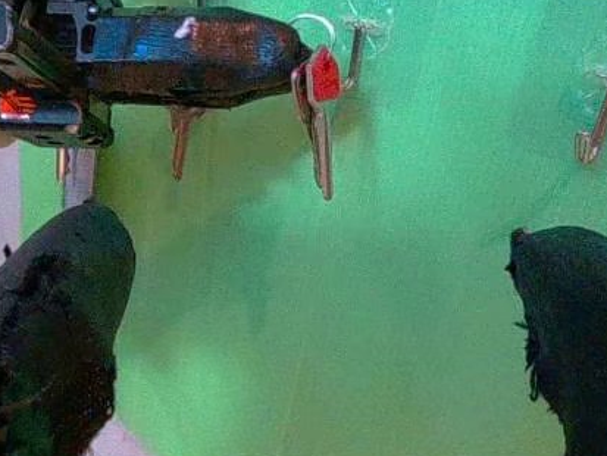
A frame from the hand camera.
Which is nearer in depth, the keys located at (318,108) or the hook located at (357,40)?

The keys

